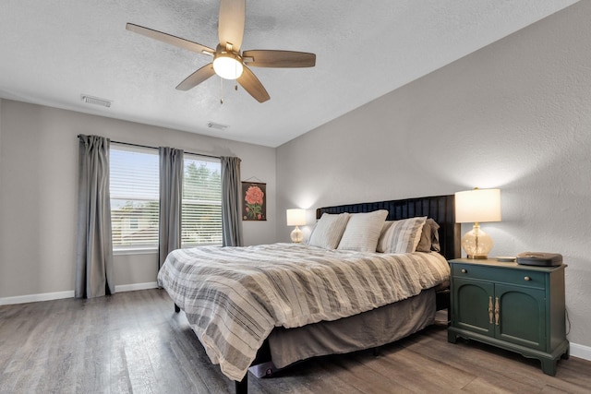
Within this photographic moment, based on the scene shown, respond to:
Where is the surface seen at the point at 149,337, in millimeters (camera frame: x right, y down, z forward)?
(-1319, 1265, 2535)

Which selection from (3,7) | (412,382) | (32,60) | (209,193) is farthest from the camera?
(209,193)

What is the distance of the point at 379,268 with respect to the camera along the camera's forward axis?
2.30m

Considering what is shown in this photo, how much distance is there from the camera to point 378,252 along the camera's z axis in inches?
119

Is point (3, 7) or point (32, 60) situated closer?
point (3, 7)

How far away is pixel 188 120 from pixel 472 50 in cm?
390

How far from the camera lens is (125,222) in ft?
14.7

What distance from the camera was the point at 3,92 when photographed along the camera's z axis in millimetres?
3586

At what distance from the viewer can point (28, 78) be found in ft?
10.7

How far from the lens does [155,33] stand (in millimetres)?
1981

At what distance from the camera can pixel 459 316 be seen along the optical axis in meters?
2.38

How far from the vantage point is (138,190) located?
461cm

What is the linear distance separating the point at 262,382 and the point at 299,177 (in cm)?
391

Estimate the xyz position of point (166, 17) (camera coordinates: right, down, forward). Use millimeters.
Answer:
(-1046, -1462, 2283)

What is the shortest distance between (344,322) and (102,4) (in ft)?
9.89

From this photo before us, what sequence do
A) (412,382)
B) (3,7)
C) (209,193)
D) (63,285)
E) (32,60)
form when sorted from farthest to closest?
(209,193) > (63,285) > (32,60) > (3,7) > (412,382)

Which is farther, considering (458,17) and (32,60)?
(32,60)

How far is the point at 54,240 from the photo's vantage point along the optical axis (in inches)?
156

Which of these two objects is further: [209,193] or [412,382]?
[209,193]

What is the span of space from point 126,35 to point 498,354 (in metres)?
4.06

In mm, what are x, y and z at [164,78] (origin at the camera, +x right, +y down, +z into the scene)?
(-1502, -1359, 3234)

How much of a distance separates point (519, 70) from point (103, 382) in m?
4.03

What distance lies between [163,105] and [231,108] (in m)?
0.93
